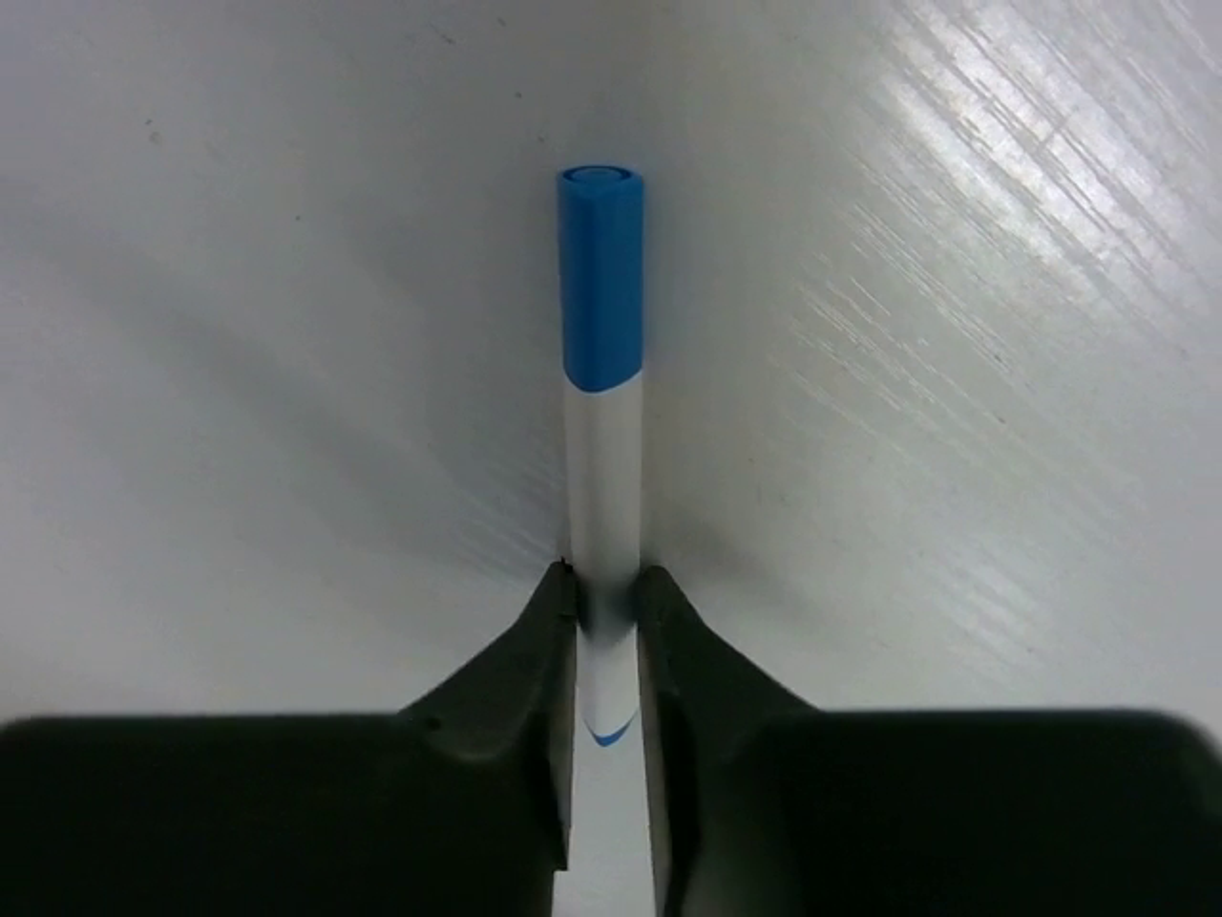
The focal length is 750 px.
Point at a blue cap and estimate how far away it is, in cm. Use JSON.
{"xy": [600, 199], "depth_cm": 9.7}
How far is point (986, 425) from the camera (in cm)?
11.5
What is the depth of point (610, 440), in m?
0.121
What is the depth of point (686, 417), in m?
0.123
